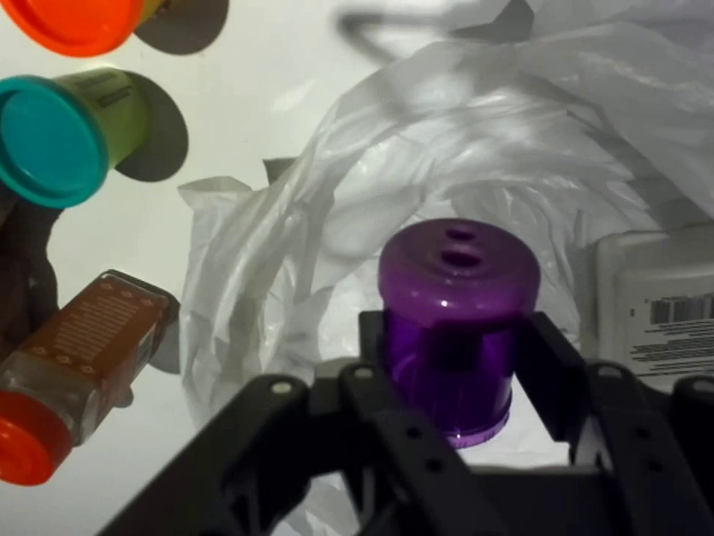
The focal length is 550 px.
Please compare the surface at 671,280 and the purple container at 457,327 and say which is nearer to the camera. the purple container at 457,327
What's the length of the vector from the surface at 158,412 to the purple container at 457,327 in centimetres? 28.3 centimetres
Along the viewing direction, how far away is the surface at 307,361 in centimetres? 30.2 centimetres
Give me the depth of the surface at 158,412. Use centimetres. 36.2 centimetres
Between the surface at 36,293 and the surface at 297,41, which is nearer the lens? the surface at 297,41
